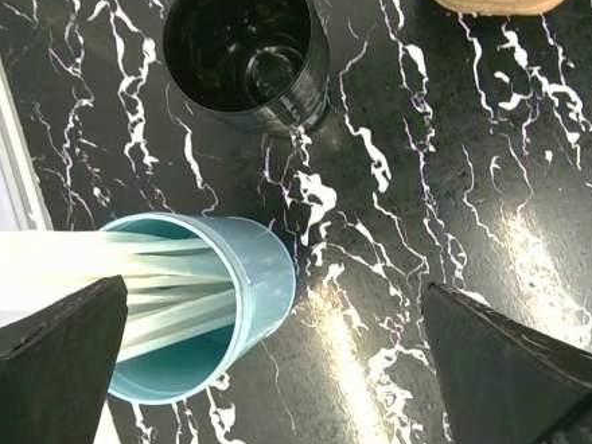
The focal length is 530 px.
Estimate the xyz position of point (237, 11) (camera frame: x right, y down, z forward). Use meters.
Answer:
(-0.037, -0.133, 0.330)

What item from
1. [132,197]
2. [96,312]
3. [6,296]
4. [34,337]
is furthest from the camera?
[132,197]

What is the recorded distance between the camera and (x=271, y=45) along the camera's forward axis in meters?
0.372

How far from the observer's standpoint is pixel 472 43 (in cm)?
40.2

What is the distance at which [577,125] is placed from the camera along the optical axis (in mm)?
388

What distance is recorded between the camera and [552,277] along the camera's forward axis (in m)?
0.390

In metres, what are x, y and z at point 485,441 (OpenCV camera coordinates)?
(0.038, 0.045, 0.106)

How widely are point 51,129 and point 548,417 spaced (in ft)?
1.573

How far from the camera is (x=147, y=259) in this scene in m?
0.307

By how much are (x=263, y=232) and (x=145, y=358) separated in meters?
0.134

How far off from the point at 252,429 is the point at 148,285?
18.4 centimetres

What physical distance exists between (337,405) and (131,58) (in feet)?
1.119

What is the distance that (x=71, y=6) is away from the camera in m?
0.466

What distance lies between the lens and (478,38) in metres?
0.401

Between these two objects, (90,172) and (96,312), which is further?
(90,172)

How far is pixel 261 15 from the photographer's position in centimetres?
33.9

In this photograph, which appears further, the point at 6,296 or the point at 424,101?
the point at 424,101

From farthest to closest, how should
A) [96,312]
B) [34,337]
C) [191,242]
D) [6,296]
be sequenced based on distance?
[191,242] > [6,296] > [96,312] > [34,337]

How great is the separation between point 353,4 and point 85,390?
380 mm

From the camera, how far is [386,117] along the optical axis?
1.356 ft

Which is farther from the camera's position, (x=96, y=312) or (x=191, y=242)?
(x=191, y=242)

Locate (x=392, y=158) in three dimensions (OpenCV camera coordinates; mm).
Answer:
(75, -50, 412)

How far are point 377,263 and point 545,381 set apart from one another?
330mm
